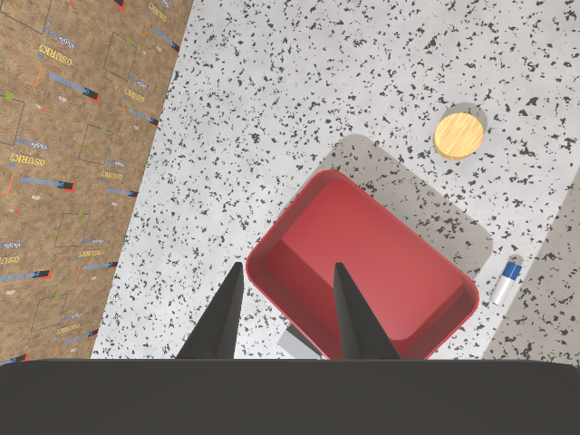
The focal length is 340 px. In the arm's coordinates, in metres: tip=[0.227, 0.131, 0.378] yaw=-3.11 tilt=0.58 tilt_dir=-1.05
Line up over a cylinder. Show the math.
Cylinder: pixel (458, 136)
Going straight down, the gripper lands at: (362, 241)
Offset right in the picture ≈ 0.110 m
Offset up in the picture ≈ 0.123 m
Picture right, in the arm's axes = (cos(yaw), sin(yaw)) = (cos(-3.11), sin(-3.11)) = (-1.000, -0.032)
Picture up, in the arm's axes = (-sin(yaw), cos(yaw)) = (0.032, -1.000)
Move = offset right * picture right + offset up * picture up = 0.110 * (-1.000, -0.032) + 0.123 * (0.032, -1.000) = (-0.106, -0.127) m
Goal = tip + move = (0.227, 0.131) + (-0.106, -0.127) = (0.121, 0.004) m
Distance to move = sqrt((-0.106)^2 + (-0.127)^2) = 0.165 m
Already lined up (within 0.02 m)? 0.165 >= 0.02, so no
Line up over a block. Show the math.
Block: pixel (298, 344)
Going straight down, the gripper lands at: (362, 241)
Offset right in the picture ≈ -0.076 m
Offset up in the picture ≈ -0.130 m
Picture right, in the arm's axes = (cos(yaw), sin(yaw)) = (cos(-3.11), sin(-3.11)) = (-1.000, -0.032)
Picture up, in the arm's axes = (-sin(yaw), cos(yaw)) = (0.032, -1.000)
Move = offset right * picture right + offset up * picture up = -0.076 * (-1.000, -0.032) + (-0.130) * (0.032, -1.000) = (0.072, 0.132) m
Goal = tip + move = (0.227, 0.131) + (0.072, 0.132) = (0.299, 0.263) m
Distance to move = sqrt(0.072^2 + 0.132^2) = 0.150 m
Already lined up (within 0.02 m)? 0.150 >= 0.02, so no
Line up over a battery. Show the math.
Battery: pixel (505, 284)
Going straight down, the gripper lands at: (362, 241)
Offset right in the picture ≈ 0.158 m
Offset up in the picture ≈ -0.045 m
Picture right, in the arm's axes = (cos(yaw), sin(yaw)) = (cos(-3.11), sin(-3.11)) = (-1.000, -0.032)
Picture up, in the arm's axes = (-sin(yaw), cos(yaw)) = (0.032, -1.000)
Move = offset right * picture right + offset up * picture up = 0.158 * (-1.000, -0.032) + (-0.045) * (0.032, -1.000) = (-0.159, 0.040) m
Goal = tip + move = (0.227, 0.131) + (-0.159, 0.040) = (0.068, 0.171) m
Distance to move = sqrt((-0.159)^2 + 0.040^2) = 0.164 m
Already lined up (within 0.02 m)? 0.164 >= 0.02, so no
